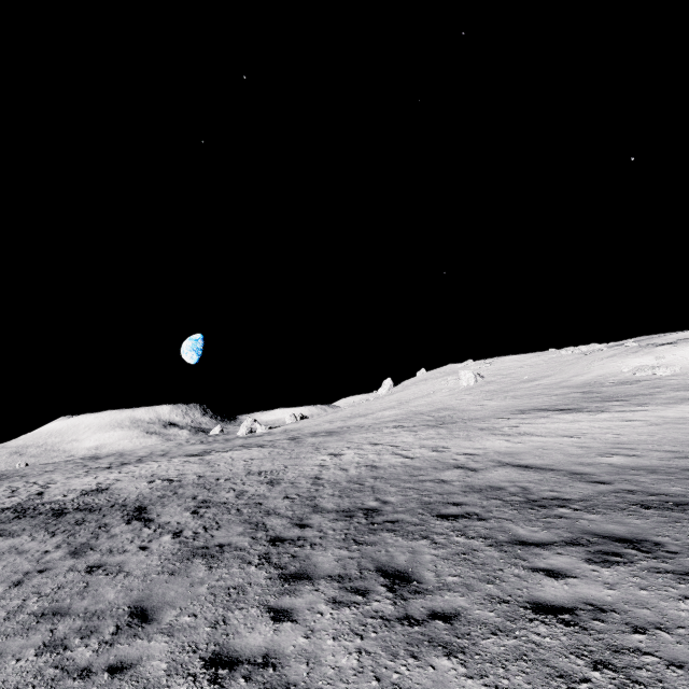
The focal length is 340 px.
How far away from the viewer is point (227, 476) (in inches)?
754

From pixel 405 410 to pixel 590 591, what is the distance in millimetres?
39698

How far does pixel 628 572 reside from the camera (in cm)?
502

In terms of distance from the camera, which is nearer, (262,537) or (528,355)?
(262,537)

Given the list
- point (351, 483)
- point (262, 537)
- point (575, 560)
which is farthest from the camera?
point (351, 483)

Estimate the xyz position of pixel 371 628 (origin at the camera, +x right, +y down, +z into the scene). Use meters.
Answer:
(0.35, 3.66, 4.44)

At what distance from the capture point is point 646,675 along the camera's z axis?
3236mm

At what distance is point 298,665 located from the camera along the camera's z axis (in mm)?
3922

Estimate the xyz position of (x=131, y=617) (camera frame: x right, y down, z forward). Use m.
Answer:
(-3.36, 4.31, 5.45)

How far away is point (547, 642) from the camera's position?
3820mm

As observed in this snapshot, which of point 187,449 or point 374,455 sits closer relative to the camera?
point 374,455

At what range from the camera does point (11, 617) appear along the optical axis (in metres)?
5.94

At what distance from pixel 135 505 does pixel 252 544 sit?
9607 millimetres

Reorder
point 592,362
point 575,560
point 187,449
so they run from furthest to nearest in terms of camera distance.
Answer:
point 187,449 > point 592,362 > point 575,560

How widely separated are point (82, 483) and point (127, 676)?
88.3ft

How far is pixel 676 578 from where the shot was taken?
4715 millimetres

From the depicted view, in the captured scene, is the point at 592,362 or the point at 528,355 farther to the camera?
the point at 528,355

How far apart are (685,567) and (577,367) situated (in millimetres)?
39366

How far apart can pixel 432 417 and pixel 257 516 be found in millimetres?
24162

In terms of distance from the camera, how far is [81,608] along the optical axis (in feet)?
19.5

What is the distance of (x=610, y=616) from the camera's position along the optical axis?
4113 mm

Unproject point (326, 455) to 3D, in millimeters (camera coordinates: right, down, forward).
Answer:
(-1097, 6883, 21281)

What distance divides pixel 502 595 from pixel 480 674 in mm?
1569
